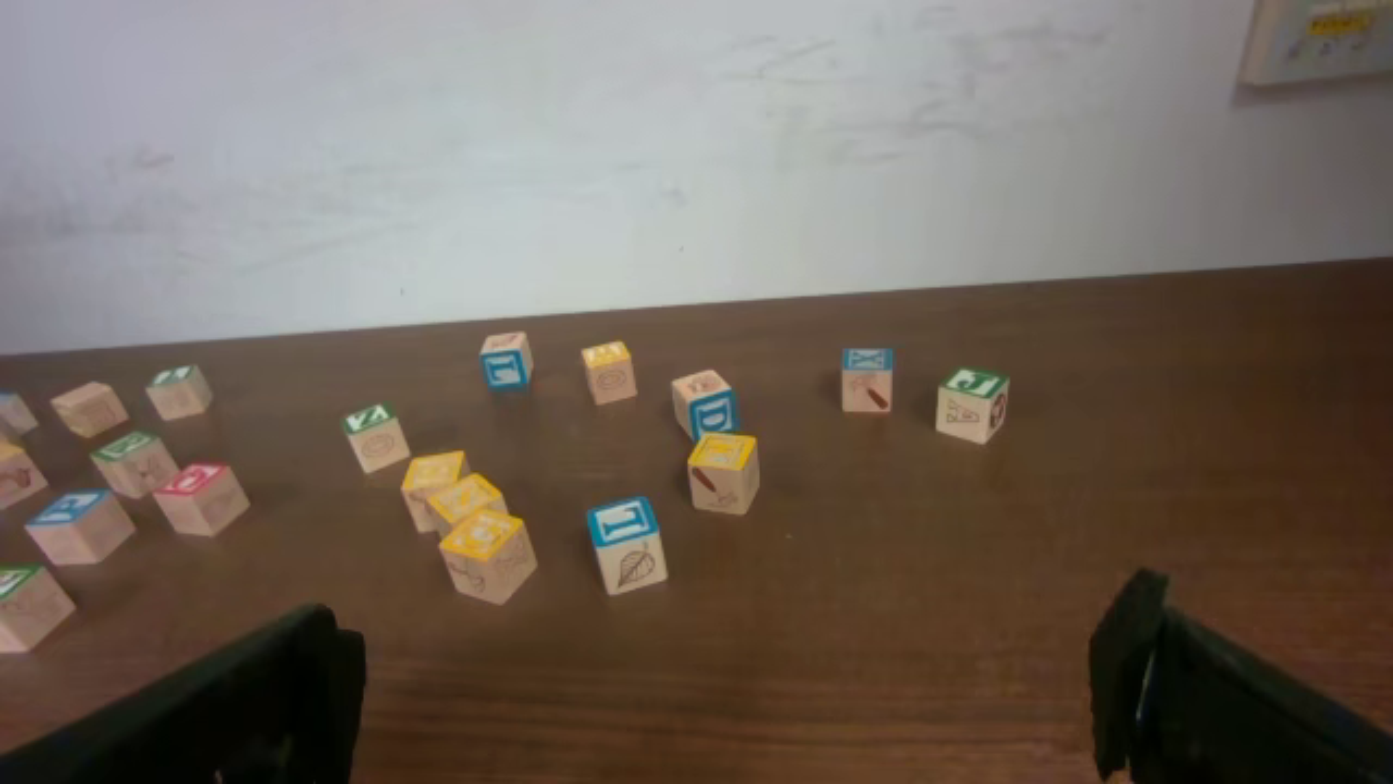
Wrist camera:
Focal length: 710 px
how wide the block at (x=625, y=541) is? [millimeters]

29 millimeters, roughly.

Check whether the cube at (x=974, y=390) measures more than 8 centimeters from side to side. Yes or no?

no

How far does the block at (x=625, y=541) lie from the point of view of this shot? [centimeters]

That's 32.8 centimeters.

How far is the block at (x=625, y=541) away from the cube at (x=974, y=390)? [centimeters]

It comes to 22.2 centimeters.

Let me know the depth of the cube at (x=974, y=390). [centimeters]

The depth is 41.0 centimeters.

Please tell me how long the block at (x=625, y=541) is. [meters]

Somewhere around 0.041 meters.

